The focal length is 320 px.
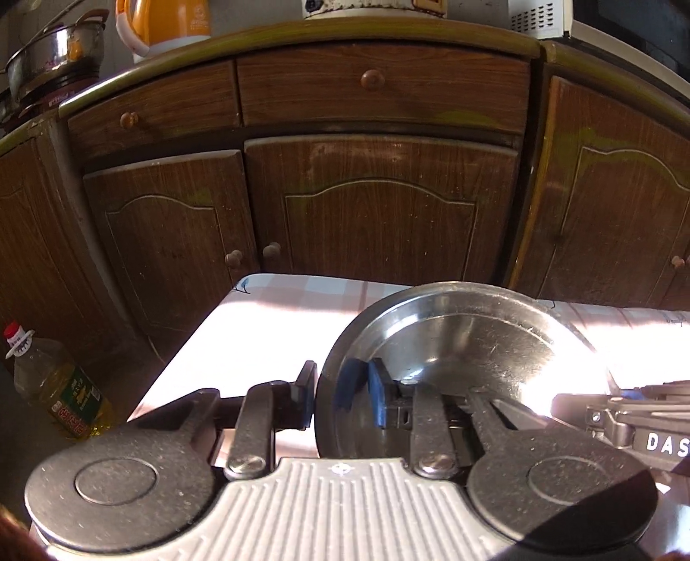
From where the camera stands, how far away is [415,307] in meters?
0.184

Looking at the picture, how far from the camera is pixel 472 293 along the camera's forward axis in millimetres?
184

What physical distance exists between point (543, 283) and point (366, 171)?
1.048 feet

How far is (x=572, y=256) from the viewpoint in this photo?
15.61 inches

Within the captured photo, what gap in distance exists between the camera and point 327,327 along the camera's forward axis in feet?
0.792

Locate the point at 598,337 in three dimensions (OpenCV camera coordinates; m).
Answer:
(0.224, 0.037, 0.216)

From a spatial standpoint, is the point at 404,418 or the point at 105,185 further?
the point at 105,185

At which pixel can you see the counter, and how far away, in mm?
(268,328), 240 mm

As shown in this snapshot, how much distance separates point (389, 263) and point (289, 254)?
0.153 metres

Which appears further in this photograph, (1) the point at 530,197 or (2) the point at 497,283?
(2) the point at 497,283

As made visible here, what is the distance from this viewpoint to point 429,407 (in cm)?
8.4

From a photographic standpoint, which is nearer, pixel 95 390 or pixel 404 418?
pixel 404 418

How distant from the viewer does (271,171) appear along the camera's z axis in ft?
1.325

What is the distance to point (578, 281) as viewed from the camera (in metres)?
0.418

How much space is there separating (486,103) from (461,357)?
1.002ft

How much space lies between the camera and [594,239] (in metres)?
0.371

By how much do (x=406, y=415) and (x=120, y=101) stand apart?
1.807 ft

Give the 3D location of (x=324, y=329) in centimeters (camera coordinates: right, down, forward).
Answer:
(-1.4, 2.5, 24.0)
